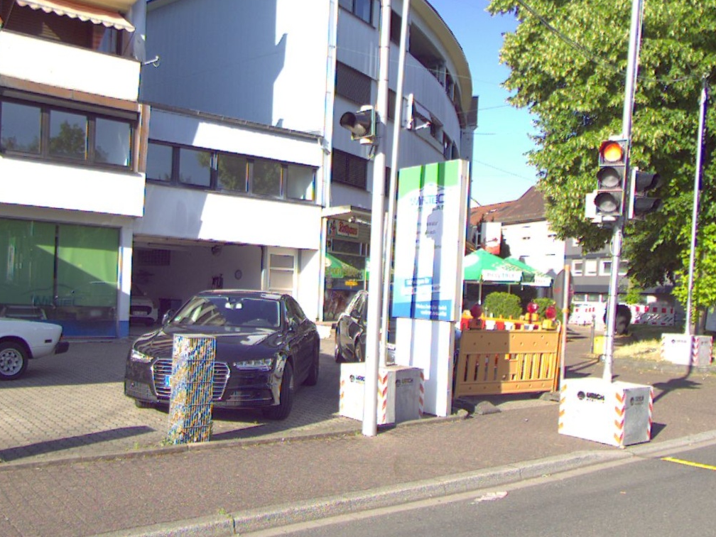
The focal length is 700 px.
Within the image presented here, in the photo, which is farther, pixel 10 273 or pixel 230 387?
pixel 10 273

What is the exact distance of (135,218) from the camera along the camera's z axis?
58.4 ft

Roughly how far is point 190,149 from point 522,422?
16980mm

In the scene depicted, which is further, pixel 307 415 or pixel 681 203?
pixel 681 203

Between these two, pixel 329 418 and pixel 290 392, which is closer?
pixel 329 418

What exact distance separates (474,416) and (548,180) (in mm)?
11109

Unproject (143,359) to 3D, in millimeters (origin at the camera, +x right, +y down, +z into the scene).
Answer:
(-2348, 956, 7361)

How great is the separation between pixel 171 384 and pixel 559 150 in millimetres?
13921

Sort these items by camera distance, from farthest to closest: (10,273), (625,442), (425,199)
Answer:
(10,273)
(425,199)
(625,442)

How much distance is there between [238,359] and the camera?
7521mm

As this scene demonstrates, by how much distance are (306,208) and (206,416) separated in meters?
14.2

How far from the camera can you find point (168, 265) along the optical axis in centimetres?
2549

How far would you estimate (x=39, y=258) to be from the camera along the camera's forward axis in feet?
53.0

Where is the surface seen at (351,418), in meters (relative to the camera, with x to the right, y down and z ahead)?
(-0.09, 1.64, 8.01)

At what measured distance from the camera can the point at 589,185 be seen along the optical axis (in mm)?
8613

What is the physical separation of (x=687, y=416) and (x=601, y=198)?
3.67m

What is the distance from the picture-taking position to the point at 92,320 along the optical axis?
16977mm

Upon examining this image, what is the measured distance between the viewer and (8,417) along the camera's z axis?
22.4 ft

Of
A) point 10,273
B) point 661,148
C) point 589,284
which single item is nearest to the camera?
point 10,273

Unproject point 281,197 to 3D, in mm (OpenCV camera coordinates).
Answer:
(-2324, -2056, 20870)

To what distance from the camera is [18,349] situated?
32.5 ft

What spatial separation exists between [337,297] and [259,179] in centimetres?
454

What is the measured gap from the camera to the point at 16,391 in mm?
8413
